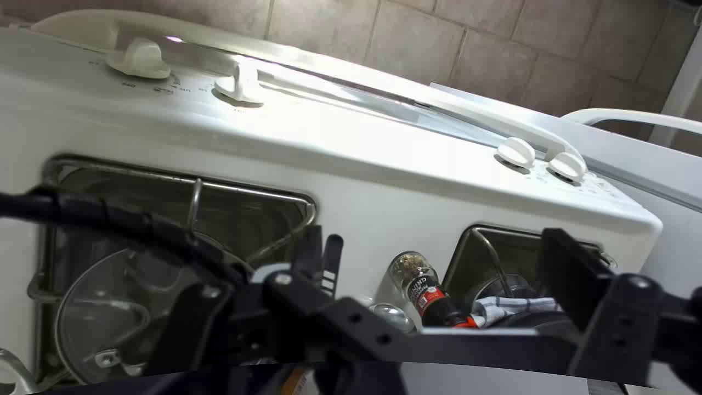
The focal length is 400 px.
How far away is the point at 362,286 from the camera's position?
17.66 inches

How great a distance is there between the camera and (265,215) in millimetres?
389

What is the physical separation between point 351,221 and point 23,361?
1.087 feet

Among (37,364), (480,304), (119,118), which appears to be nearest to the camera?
(119,118)

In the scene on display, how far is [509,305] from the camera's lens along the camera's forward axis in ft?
1.563

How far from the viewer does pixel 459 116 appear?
55.6 centimetres

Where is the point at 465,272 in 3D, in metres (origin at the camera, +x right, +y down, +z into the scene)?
(0.135, 0.089, 0.484)

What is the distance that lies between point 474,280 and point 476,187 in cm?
12.6

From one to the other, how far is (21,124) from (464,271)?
449 mm

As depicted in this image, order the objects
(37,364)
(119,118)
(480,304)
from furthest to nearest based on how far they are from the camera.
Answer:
(480,304) → (37,364) → (119,118)

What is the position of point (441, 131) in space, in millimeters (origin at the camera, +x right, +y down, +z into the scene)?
(117, -91, 537)

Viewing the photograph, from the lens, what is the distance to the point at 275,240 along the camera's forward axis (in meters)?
0.401

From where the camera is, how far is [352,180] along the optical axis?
0.398 m

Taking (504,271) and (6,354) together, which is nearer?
(6,354)

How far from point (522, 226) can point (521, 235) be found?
1.3 cm

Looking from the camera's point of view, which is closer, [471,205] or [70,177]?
[70,177]

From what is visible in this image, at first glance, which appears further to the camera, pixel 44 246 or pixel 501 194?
pixel 501 194

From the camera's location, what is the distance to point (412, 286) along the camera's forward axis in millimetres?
436

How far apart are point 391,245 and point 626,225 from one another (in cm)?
32.0

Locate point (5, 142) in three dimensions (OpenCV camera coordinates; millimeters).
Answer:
(-268, -44, 310)

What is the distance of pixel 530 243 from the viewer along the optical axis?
49.3 cm

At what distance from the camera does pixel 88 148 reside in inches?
12.87

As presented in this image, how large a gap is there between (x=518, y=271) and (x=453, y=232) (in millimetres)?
121
